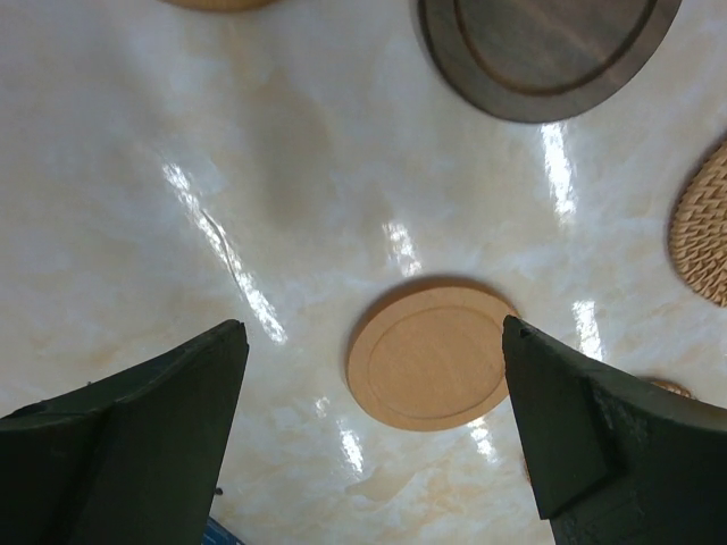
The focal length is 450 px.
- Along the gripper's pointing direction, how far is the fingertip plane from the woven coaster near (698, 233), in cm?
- ~6.0 cm
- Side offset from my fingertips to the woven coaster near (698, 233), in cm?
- Right: 14.6 cm
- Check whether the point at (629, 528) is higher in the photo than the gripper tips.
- No
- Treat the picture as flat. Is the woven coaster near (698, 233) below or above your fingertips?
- Above
